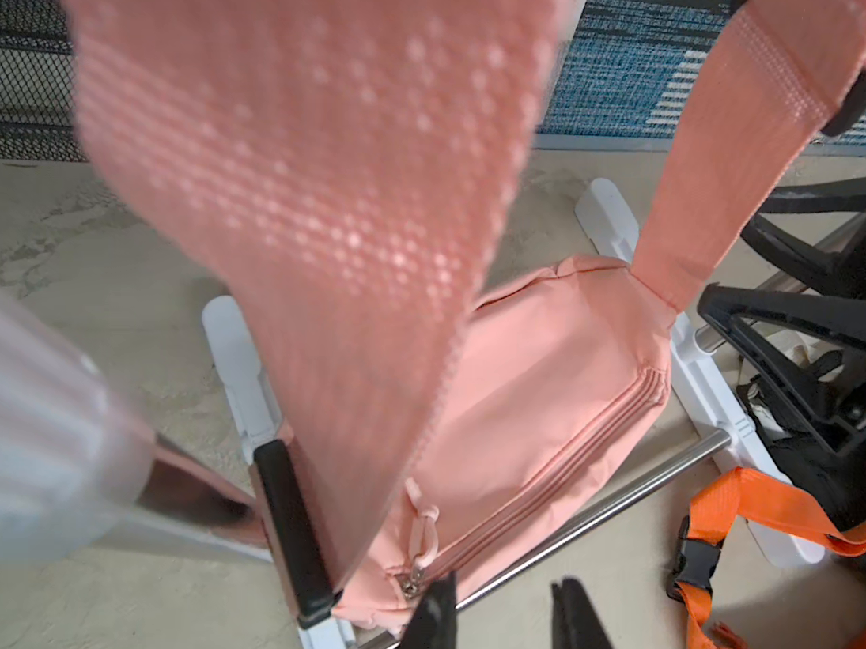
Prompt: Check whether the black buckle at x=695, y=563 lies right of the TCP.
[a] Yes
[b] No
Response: [a]

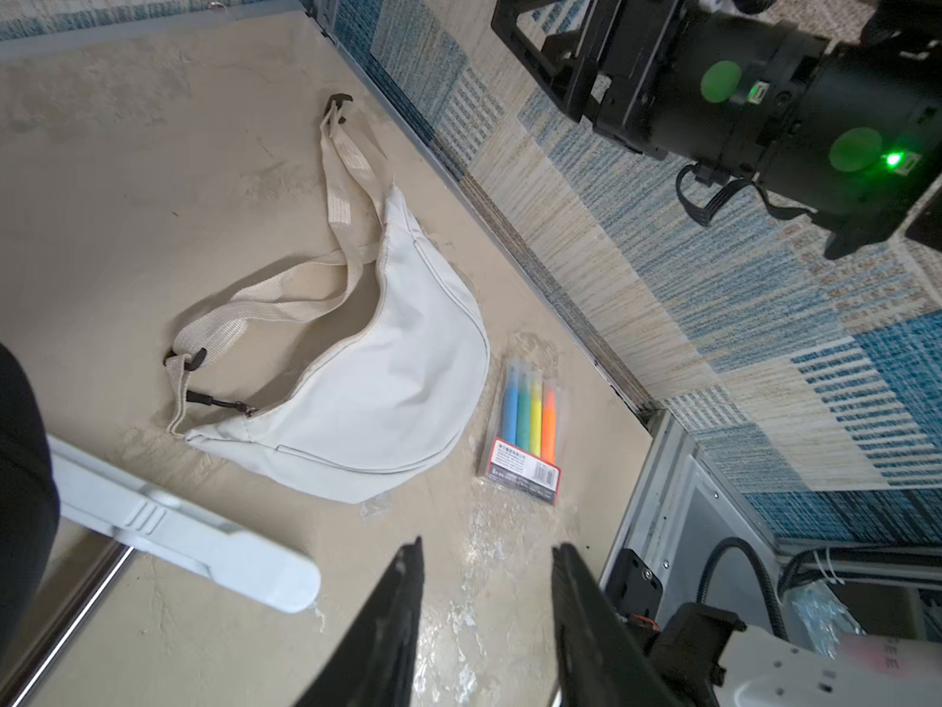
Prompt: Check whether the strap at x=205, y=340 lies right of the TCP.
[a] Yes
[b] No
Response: [b]

